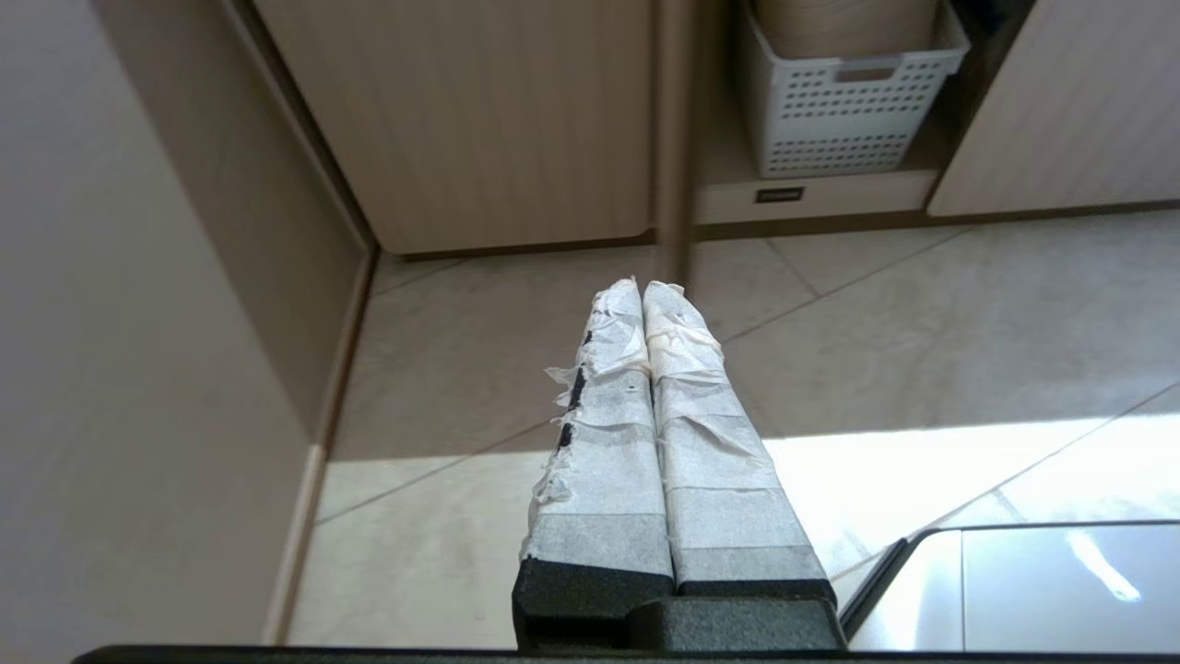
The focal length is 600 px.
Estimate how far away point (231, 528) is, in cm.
61.1
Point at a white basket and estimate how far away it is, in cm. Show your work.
Position in the image: (833, 125)
Endpoints: (738, 90), (939, 88)
Span in the image = sqrt((939 - 738)**2 + (90 - 88)**2) = 201 px
Real span ~ 28.4 cm
Depth = focal length * real span / span in the image = 600 * 28.4 / 201 = 84.8 cm
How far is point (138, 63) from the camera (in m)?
0.515
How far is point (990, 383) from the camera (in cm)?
79.1
